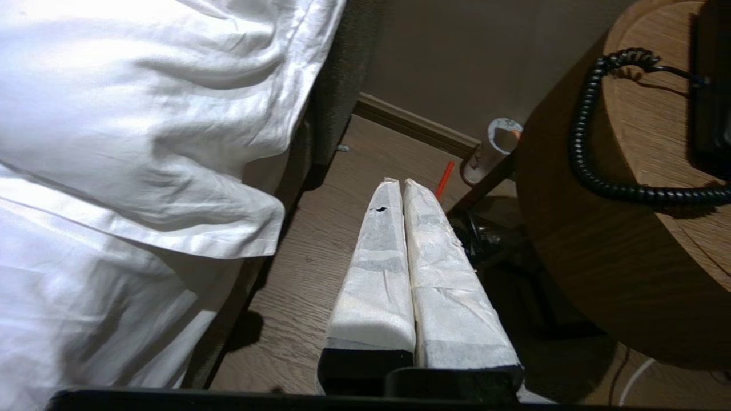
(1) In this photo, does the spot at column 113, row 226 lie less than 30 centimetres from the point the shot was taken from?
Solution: Yep
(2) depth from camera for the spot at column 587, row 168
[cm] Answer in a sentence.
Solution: From the lens, the spot at column 587, row 168 is about 32.2 centimetres away.
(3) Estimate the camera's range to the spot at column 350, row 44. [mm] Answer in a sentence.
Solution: The camera is separated from the spot at column 350, row 44 by 527 millimetres.
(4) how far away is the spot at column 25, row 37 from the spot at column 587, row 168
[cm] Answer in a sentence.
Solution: As the crow flies, the spot at column 587, row 168 to the spot at column 25, row 37 is 40.8 centimetres.
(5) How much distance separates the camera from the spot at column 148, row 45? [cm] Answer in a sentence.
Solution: From where the picture was taken, the spot at column 148, row 45 is about 23.6 centimetres away.
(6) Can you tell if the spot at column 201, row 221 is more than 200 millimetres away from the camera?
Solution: Yep
